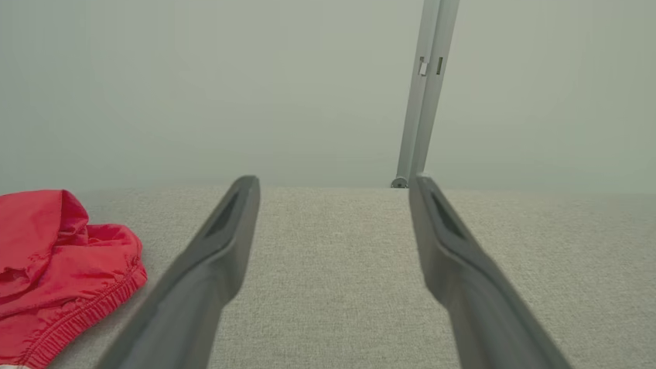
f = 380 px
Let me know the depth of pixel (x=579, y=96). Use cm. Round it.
80 cm
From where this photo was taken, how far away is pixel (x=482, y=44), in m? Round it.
0.73 m
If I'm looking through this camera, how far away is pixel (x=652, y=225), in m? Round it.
0.48 m
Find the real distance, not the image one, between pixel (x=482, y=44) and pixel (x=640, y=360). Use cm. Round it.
60 cm
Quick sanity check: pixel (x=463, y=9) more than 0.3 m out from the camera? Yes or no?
yes
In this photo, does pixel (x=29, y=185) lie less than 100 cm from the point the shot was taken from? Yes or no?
yes
